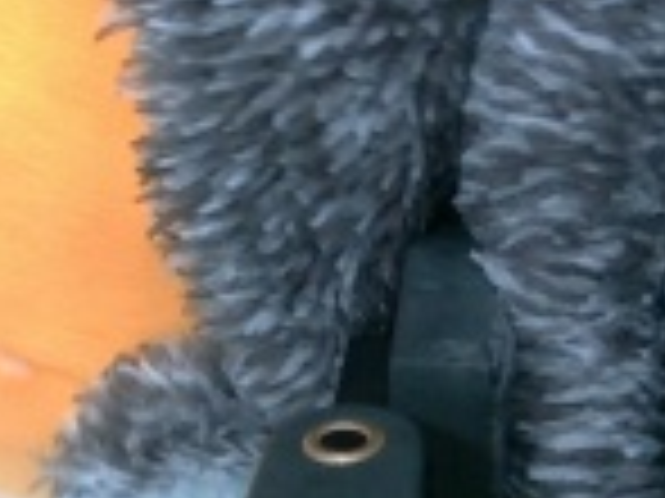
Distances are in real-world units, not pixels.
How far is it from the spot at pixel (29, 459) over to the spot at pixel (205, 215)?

56 mm

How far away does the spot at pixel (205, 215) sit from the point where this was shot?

86 mm

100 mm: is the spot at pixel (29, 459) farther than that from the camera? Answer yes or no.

Yes

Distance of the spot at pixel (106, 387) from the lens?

98 mm

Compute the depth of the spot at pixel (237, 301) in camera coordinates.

88 mm

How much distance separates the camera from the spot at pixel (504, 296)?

85 mm

